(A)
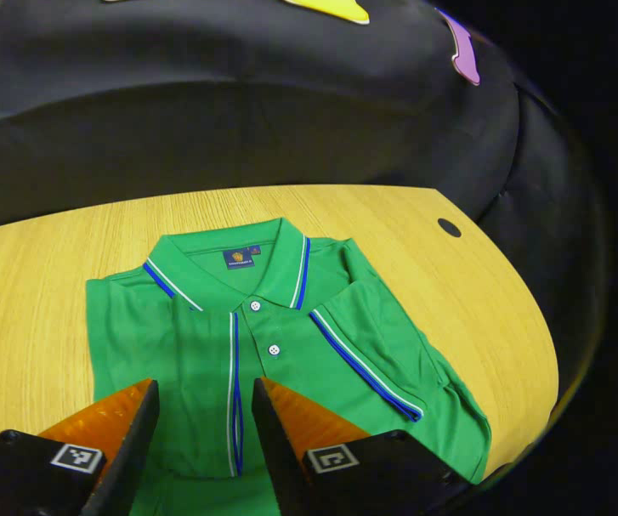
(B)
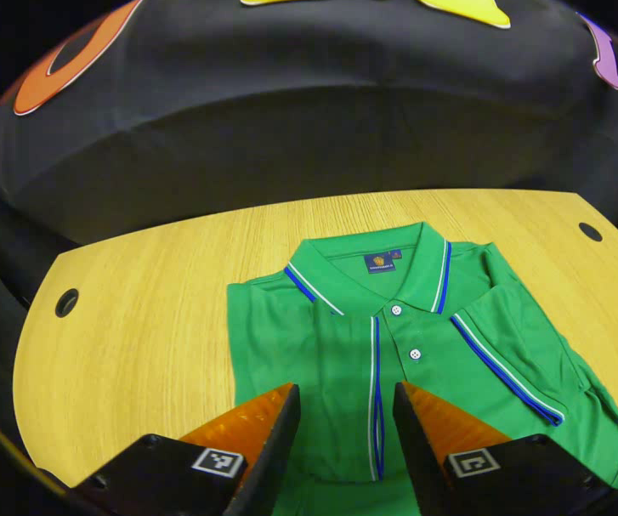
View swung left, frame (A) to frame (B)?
yes
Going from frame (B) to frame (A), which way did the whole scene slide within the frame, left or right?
left
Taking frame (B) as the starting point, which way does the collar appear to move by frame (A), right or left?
left
